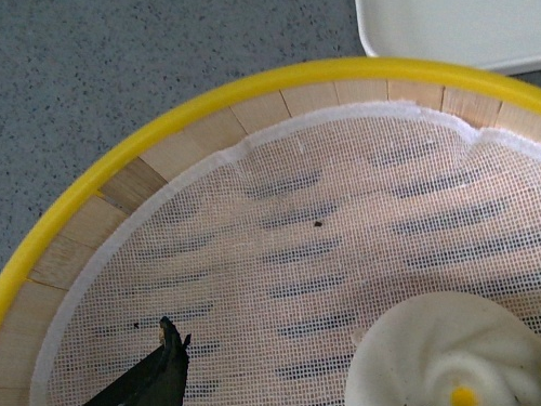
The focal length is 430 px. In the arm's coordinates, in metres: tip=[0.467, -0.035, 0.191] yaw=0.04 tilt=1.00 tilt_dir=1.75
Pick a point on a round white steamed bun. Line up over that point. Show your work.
Round white steamed bun: at (448, 353)
Spot straight below the gripper: (362, 360)
Offset right in the picture ≈ 0.020 m
Offset up in the picture ≈ 0.000 m
Picture right, in the arm's axes = (cos(yaw), sin(yaw)) = (cos(0.04), sin(0.04)) = (0.999, 0.040)
Picture up, in the arm's axes = (-sin(yaw), cos(yaw)) = (-0.040, 0.999)
Move = offset right × picture right + offset up × picture up = 0.020 × (0.999, 0.040) + 0.000 × (-0.040, 0.999) = (0.020, 0.001) m
Target = tip + move = (0.467, -0.035) + (0.020, 0.001) = (0.487, -0.034) m
Length of the move = √(0.020² + 0.001²) = 0.02002 m
Lined up to begin with (within 0.02 m)? 0.02002 ≥ 0.02, so no
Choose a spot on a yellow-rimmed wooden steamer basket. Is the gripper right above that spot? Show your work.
Yellow-rimmed wooden steamer basket: at (17, 312)
Spot straight below the gripper: (362, 360)
Offset right in the picture ≈ -0.104 m
Offset up in the picture ≈ 0.016 m
Picture right, in the arm's axes = (cos(yaw), sin(yaw)) = (cos(0.04), sin(0.04)) = (0.999, 0.040)
Picture up, in the arm's axes = (-sin(yaw), cos(yaw)) = (-0.040, 0.999)
Move = offset right × picture right + offset up × picture up = -0.104 × (0.999, 0.040) + 0.016 × (-0.040, 0.999) = (-0.105, 0.012) m
Target = tip + move = (0.467, -0.035) + (-0.105, 0.012) = (0.362, -0.023) m
Length of the move = √((-0.105)² + 0.012²) = 0.106 m
Lined up (within 0.02 m)? 0.106 ≥ 0.02, so no
